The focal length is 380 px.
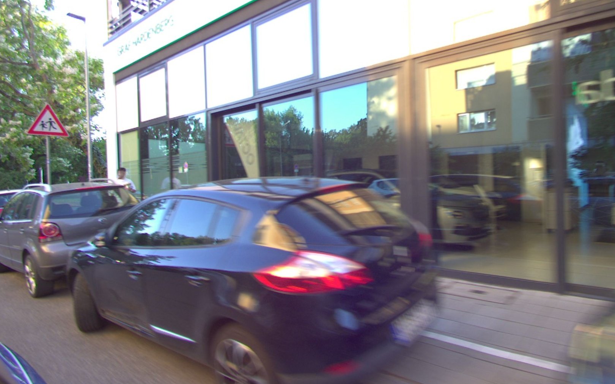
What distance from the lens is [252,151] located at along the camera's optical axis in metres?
8.26

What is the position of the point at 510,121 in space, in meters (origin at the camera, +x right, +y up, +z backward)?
(2.44, 0.82, -4.43)

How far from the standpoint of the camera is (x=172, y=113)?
32.1 ft

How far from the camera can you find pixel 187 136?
4898cm

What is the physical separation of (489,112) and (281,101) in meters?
3.81

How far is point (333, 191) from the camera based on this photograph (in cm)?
263

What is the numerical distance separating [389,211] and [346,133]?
1247 centimetres

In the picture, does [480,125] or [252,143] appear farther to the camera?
[252,143]

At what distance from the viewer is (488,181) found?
183 inches

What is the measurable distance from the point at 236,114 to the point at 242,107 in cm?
24

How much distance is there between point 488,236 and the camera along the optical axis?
4537 mm

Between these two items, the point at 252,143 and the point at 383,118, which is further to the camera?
the point at 383,118

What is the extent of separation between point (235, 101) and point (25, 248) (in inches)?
173

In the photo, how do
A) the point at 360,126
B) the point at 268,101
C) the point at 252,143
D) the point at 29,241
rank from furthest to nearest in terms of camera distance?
the point at 360,126 > the point at 252,143 > the point at 268,101 > the point at 29,241

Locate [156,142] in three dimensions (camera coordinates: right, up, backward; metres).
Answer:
(-17.79, 5.66, -45.24)

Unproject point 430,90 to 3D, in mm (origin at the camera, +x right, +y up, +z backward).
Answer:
(1682, 1359, -5080)

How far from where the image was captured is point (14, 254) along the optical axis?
5.90m

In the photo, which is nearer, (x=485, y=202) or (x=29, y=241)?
(x=485, y=202)

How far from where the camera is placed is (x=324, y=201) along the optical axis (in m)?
2.43

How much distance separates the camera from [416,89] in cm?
521

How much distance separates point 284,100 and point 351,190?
4.65 metres

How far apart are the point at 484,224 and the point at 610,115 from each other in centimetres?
1432

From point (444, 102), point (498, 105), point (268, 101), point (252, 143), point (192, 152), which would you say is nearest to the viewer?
point (498, 105)
